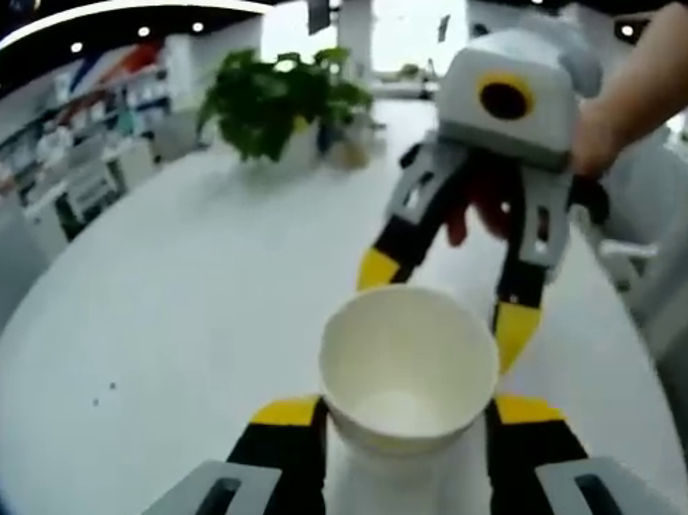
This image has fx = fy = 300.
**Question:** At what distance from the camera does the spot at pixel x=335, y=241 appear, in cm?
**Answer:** I'd say 41.6 centimetres.

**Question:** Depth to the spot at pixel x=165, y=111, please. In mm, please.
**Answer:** Estimated at 4204 millimetres.

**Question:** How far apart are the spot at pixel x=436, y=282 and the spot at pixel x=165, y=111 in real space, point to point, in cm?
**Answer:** Looks like 578.8 centimetres.

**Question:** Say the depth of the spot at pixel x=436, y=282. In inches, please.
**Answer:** About 12.9 inches.

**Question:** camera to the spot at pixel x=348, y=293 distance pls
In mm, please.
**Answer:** Somewhere near 329 millimetres.

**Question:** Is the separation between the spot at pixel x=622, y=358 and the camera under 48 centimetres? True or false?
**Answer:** true

